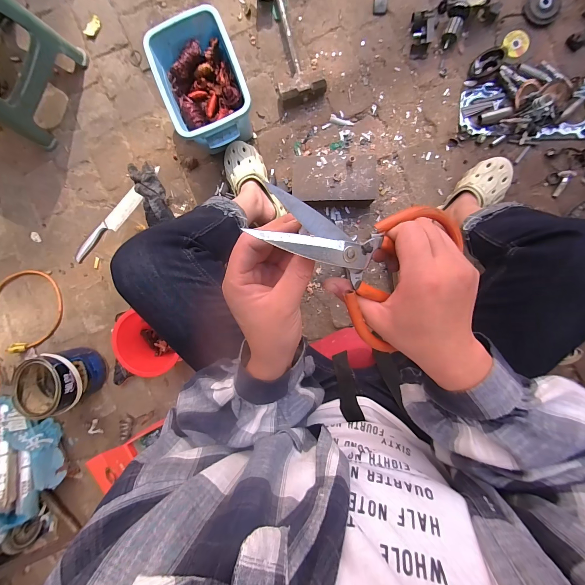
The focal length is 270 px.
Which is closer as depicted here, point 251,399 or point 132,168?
point 251,399

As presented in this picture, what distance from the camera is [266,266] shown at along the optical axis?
248 mm

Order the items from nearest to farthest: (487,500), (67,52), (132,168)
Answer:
(487,500)
(132,168)
(67,52)

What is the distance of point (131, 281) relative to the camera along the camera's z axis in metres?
0.35

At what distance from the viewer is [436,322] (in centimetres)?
21.1

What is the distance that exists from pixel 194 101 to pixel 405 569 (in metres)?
0.89

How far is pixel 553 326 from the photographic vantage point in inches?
12.44

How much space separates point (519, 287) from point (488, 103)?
2.034ft

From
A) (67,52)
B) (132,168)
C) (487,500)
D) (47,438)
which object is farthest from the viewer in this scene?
(47,438)

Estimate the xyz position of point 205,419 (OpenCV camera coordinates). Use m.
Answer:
(-0.096, 0.140, 0.299)

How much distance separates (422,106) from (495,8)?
0.24 metres

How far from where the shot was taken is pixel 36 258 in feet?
2.75

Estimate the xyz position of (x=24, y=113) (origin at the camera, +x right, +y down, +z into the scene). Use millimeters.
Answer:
(-687, -459, 693)

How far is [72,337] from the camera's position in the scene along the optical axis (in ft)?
2.80

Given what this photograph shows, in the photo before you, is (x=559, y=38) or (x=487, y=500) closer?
(x=487, y=500)

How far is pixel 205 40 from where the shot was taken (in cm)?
64.5

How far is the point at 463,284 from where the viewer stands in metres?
0.21

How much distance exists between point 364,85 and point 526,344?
732 mm

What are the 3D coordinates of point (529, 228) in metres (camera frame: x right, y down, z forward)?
(0.323, -0.087, 0.368)

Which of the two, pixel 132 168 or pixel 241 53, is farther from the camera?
pixel 241 53

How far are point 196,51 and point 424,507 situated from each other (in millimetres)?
921

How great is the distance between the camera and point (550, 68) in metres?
0.64

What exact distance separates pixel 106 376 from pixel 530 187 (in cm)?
133.1
